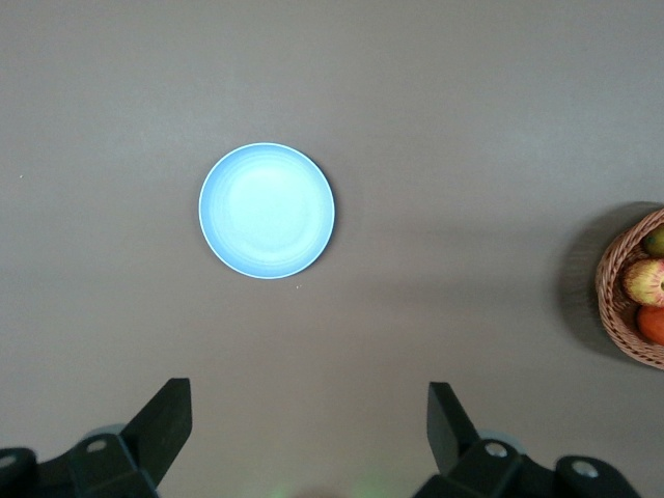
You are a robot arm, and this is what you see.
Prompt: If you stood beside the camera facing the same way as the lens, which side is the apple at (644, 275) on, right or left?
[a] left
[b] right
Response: [b] right

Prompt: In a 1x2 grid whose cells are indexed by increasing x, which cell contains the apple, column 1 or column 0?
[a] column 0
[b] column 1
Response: [b] column 1

